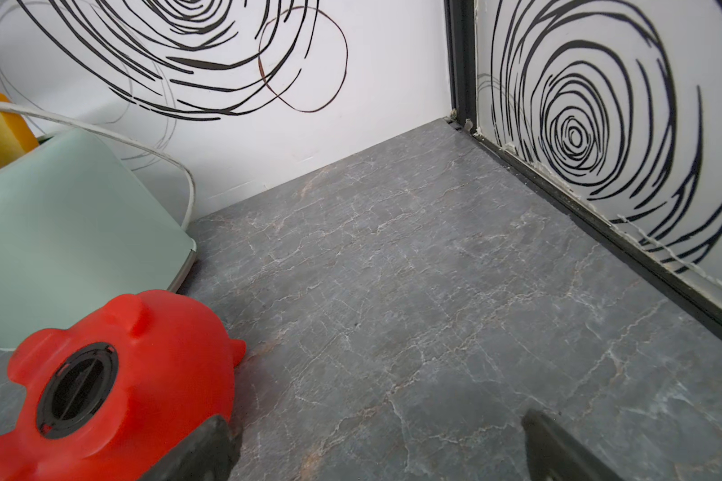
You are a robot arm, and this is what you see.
### Are the gripper fingertips closer than 6 centimeters to the red piggy bank? True or false?
False.

